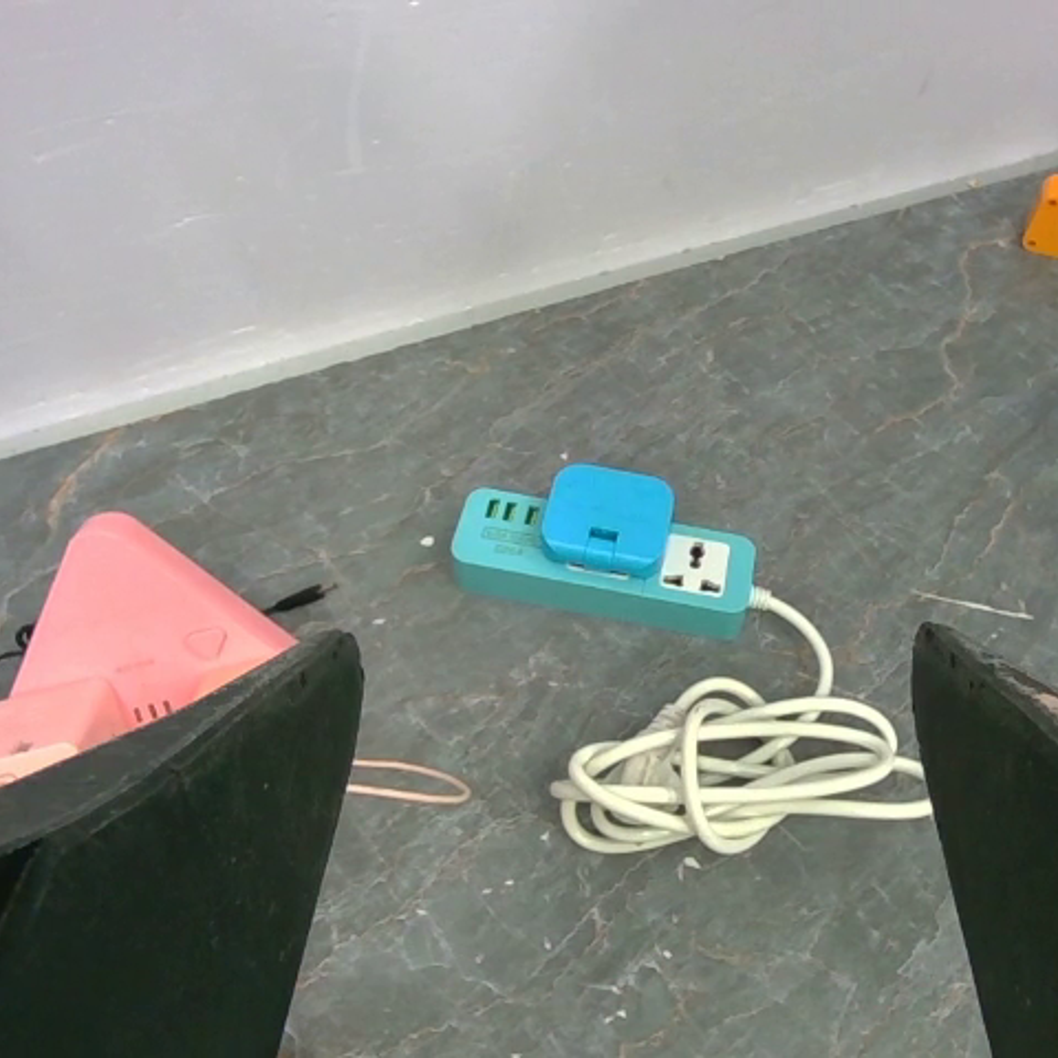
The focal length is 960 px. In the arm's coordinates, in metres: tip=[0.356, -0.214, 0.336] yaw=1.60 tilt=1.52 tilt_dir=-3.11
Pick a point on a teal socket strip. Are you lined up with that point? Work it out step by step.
Teal socket strip: at (691, 596)
Going straight down, the gripper lands at: (589, 1020)
Error right in the picture ≈ 0.046 m
Error up in the picture ≈ 0.194 m
Picture right, in the arm's axes = (cos(yaw), sin(yaw)) = (cos(1.60), sin(1.60)) = (-0.029, 1.000)
Picture up, in the arm's axes = (-sin(yaw), cos(yaw)) = (-1.000, -0.029)
Move = error right * picture right + error up * picture up = 0.046 * (-0.029, 1.000) + 0.194 * (-1.000, -0.029) = (-0.195, 0.040) m
Target = tip + move = (0.356, -0.214) + (-0.195, 0.040) = (0.161, -0.174) m
Distance to move = sqrt((-0.195)^2 + 0.040^2) = 0.199 m
Lined up (within 0.02 m)? 0.199 >= 0.02, so no
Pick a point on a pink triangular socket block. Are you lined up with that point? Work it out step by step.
Pink triangular socket block: at (146, 633)
Going straight down, the gripper lands at: (589, 1020)
Error right in the picture ≈ -0.200 m
Error up in the picture ≈ 0.138 m
Picture right, in the arm's axes = (cos(yaw), sin(yaw)) = (cos(1.60), sin(1.60)) = (-0.029, 1.000)
Picture up, in the arm's axes = (-sin(yaw), cos(yaw)) = (-1.000, -0.029)
Move = error right * picture right + error up * picture up = -0.200 * (-0.029, 1.000) + 0.138 * (-1.000, -0.029) = (-0.132, -0.204) m
Target = tip + move = (0.356, -0.214) + (-0.132, -0.204) = (0.224, -0.418) m
Distance to move = sqrt((-0.132)^2 + (-0.204)^2) = 0.243 m
Lined up (within 0.02 m)? 0.243 >= 0.02, so no
